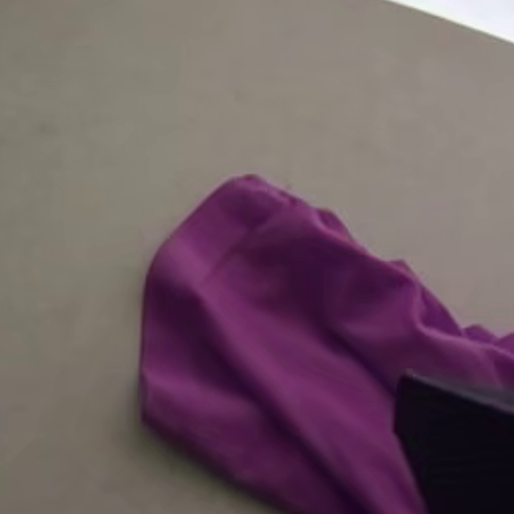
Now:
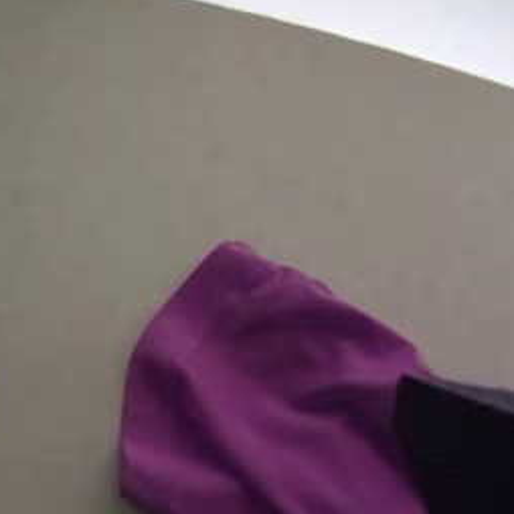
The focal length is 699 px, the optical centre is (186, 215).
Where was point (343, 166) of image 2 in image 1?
[364, 113]
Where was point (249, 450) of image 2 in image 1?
[274, 377]
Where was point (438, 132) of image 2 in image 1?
[456, 86]
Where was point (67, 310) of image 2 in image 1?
[91, 239]
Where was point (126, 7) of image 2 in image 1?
out of view
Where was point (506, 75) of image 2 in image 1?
out of view
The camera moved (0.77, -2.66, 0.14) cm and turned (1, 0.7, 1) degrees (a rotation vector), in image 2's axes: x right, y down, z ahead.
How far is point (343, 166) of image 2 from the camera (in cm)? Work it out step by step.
In image 1: (364, 113)
Lens distortion: too large to triangulate
Estimated depth ≈ 40.5 cm
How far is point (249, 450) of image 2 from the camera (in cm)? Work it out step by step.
In image 1: (274, 377)
Lens distortion: too large to triangulate
Estimated depth ≈ 28.0 cm
